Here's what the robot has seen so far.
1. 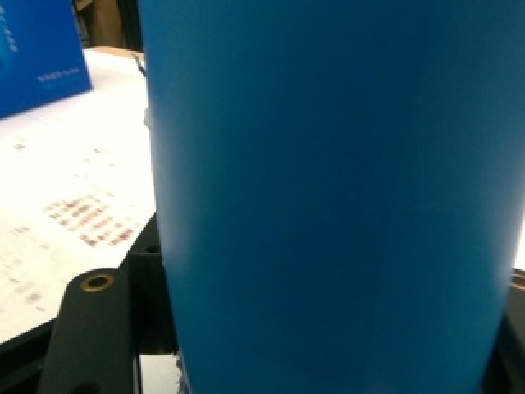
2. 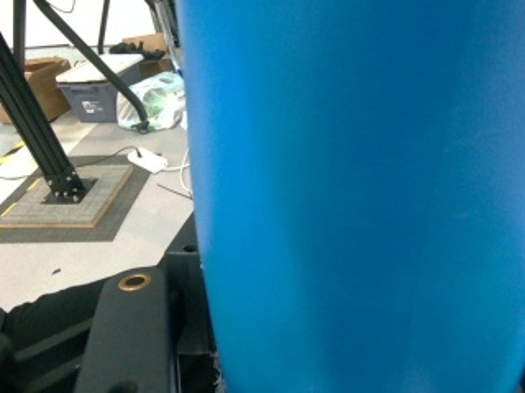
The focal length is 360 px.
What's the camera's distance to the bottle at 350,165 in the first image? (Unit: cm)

I'd estimate 4.1 centimetres.

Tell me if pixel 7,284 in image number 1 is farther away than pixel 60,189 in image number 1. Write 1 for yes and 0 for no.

0

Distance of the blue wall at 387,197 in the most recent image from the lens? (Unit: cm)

Maybe 4.2 centimetres.

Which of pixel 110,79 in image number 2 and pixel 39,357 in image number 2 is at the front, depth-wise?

I'd say pixel 39,357 in image number 2.

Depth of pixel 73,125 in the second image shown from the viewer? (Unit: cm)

The depth is 231.4 centimetres.

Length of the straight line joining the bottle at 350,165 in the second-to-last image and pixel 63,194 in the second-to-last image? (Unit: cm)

I'd say 25.9 centimetres.

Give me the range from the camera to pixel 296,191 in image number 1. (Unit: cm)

4.3 centimetres, roughly.

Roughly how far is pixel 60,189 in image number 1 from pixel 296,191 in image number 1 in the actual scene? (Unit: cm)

About 26.1 centimetres, straight-line.

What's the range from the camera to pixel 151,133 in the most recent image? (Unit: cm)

Close to 211.4 centimetres.

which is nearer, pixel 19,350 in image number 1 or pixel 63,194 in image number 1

It's pixel 19,350 in image number 1.

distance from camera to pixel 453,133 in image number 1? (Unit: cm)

4.0 centimetres, roughly.

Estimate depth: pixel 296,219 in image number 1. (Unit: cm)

That's 4.4 centimetres.

